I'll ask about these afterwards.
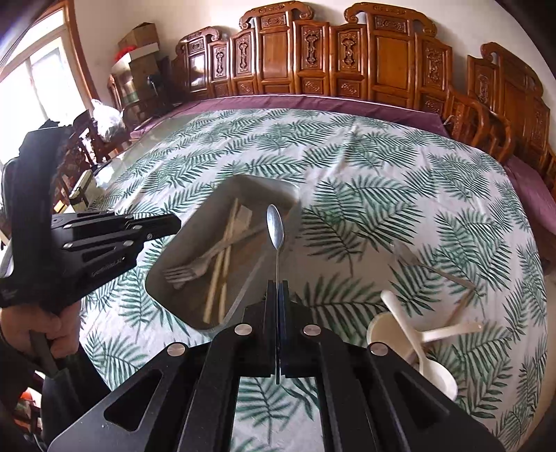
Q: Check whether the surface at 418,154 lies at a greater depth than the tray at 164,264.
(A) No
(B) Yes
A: B
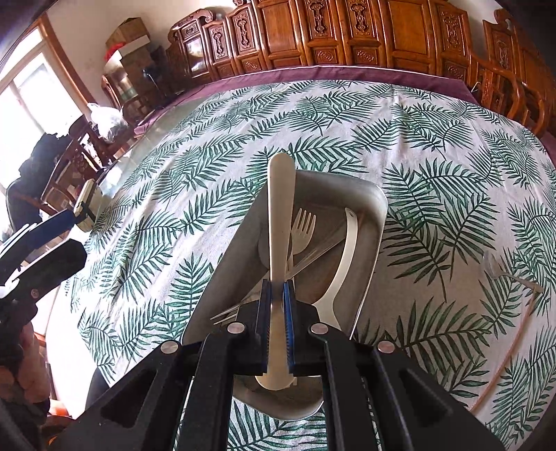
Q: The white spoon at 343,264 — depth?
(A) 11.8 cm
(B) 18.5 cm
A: B
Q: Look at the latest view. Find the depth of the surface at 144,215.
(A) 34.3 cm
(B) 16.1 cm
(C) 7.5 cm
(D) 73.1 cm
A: A
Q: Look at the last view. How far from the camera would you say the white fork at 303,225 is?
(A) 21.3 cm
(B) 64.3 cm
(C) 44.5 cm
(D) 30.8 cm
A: A
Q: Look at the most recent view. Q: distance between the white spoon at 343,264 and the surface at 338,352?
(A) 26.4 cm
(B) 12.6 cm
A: B
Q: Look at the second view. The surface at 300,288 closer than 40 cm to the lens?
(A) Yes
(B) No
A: A
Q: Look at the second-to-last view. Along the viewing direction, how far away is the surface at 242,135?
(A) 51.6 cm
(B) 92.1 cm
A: A
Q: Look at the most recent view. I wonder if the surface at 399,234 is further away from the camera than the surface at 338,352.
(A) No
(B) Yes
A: B
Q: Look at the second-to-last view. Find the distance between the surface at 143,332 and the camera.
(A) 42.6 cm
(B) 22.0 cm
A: B
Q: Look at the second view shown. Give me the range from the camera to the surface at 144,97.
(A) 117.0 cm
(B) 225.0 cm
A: A
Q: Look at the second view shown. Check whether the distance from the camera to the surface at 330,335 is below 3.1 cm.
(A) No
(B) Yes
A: A
